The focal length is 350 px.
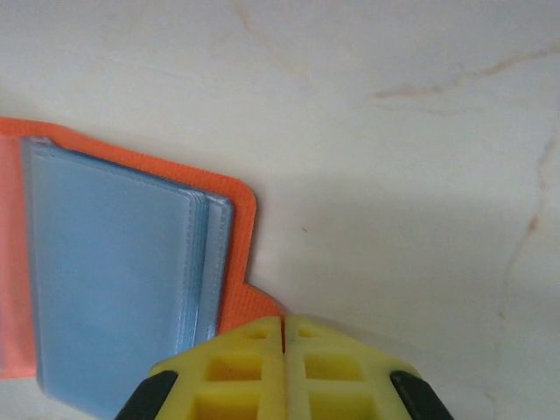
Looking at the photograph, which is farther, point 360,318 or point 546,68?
point 360,318

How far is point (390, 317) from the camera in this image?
0.296ft

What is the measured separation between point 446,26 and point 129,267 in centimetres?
10.1

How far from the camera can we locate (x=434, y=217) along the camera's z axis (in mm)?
80

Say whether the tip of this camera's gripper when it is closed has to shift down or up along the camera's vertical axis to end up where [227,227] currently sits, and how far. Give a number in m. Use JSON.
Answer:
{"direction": "up", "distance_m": 0.029}

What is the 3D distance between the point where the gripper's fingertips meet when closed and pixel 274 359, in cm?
2.6

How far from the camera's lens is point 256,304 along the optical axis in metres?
0.099

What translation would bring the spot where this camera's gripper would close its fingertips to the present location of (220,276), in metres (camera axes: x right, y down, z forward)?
(-0.017, -0.015, 0.002)

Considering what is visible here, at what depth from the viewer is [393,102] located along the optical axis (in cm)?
7.6

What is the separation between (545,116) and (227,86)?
7.0cm

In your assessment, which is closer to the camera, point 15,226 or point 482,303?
point 482,303

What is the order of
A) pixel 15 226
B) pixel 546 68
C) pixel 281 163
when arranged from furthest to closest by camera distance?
pixel 15 226, pixel 281 163, pixel 546 68

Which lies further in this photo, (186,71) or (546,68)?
(186,71)

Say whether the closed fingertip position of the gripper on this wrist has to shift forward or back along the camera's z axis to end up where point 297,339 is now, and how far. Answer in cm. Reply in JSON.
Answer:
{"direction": "back", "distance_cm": 1.8}

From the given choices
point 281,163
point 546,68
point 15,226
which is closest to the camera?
point 546,68

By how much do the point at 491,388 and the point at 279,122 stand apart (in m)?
0.087

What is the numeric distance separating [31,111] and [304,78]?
0.089 meters

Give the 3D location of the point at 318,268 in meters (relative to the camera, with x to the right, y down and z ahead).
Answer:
(0.011, 0.016, 0.093)

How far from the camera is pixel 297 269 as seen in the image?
9.5 centimetres

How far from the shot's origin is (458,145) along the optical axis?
74mm

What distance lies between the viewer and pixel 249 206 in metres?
0.092

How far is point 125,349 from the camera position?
0.111 m

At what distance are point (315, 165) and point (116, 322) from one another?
0.081m

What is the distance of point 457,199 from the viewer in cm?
7.7

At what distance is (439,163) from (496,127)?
13 millimetres

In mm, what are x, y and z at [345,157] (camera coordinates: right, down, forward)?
(16, -12, 82)

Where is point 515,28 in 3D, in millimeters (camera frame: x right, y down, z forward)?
(46, -35, 66)
